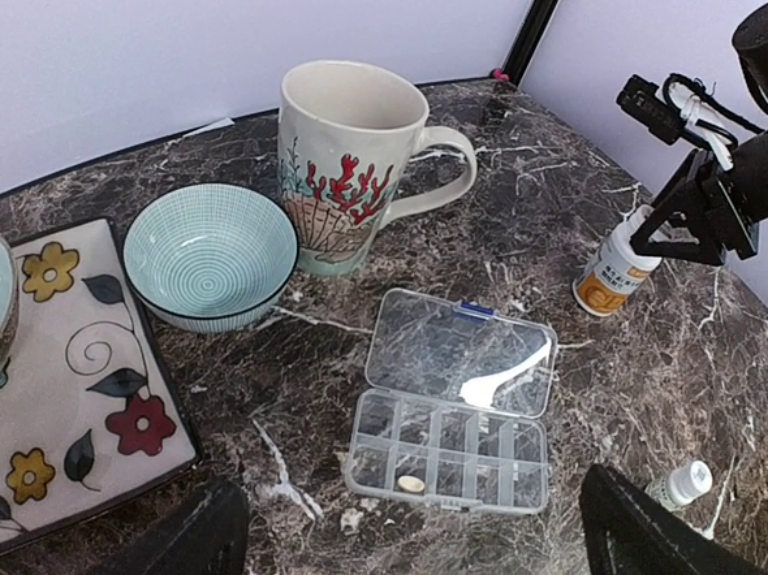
Nudging the bottle seen at <686, 483> sideways with fingers on its right side in the camera's view: away from the gripper or toward the gripper?
Answer: toward the gripper
If a robot asked for the leftmost of the mug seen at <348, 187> and the bottle seen at <686, 483> picked the mug, did it make a mistake?
Answer: no
Which image half, left or right, should the arm drop a lid in so it shares a side with the part of the bowl seen at <210, 253>?
Answer: left
